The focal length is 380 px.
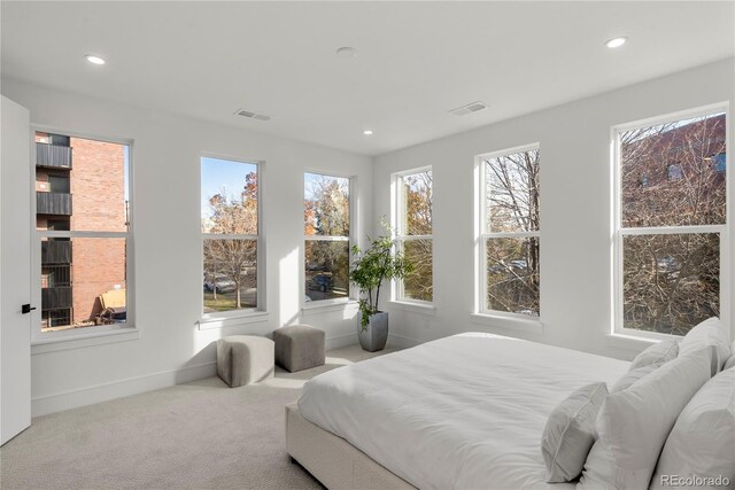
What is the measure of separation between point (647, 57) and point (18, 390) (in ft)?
16.6

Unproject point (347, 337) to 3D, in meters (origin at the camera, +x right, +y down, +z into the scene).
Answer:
(-0.28, 1.28, 5.26)

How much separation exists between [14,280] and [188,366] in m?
1.69

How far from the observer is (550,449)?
1.33 meters

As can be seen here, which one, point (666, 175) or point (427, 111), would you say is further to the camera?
point (427, 111)

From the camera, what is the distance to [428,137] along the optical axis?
464 centimetres

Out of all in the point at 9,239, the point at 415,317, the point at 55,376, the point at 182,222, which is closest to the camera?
the point at 9,239

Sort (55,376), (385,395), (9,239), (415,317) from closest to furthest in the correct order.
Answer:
(385,395) < (9,239) < (55,376) < (415,317)

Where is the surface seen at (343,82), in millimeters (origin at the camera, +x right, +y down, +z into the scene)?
(-188, -1299, 3039)

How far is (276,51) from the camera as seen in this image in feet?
8.37

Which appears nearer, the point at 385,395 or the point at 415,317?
the point at 385,395

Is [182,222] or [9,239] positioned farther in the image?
[182,222]

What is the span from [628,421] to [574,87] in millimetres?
2898

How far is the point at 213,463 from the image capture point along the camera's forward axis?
2.43 meters

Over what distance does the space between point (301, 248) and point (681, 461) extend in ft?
13.6

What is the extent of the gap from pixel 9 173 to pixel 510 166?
14.4ft

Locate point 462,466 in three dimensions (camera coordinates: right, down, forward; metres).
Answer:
(0.36, 0.84, 1.45)

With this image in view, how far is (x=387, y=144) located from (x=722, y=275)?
3.54m

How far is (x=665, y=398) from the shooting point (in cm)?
127

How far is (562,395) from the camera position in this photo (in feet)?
6.39

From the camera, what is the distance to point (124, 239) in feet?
11.9

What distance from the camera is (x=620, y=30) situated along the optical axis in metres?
2.32

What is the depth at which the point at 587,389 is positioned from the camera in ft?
5.01
